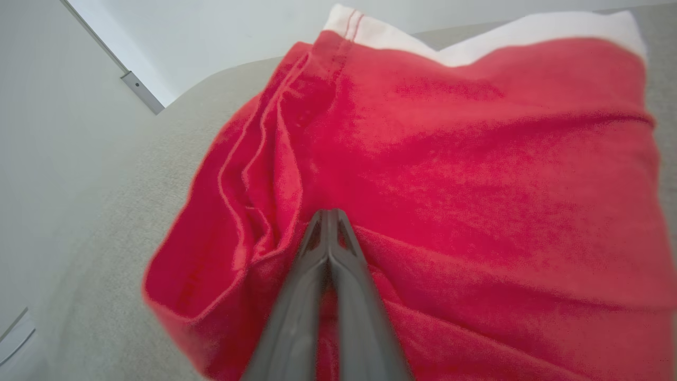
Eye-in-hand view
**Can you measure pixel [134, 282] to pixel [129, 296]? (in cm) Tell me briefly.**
In the real scene, pixel [134, 282] and pixel [129, 296] are separated by 1.2 centimeters, point to point.

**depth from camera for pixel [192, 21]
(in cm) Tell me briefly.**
From where the picture was taken, pixel [192, 21] is about 64.3 centimeters away.

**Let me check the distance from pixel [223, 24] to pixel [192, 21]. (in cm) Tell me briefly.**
The distance separating pixel [223, 24] and pixel [192, 21] is roughly 10.5 centimeters.

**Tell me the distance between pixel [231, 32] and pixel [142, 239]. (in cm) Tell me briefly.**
Going straight from pixel [231, 32] to pixel [142, 239] covers 62.0 centimeters.

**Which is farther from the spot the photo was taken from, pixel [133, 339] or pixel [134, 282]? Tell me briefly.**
Of the pair pixel [133, 339] and pixel [134, 282], the one farther out is pixel [134, 282].

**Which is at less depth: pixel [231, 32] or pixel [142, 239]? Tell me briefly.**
Out of pixel [231, 32] and pixel [142, 239], closest to the camera is pixel [142, 239].

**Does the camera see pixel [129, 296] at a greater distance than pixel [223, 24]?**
no

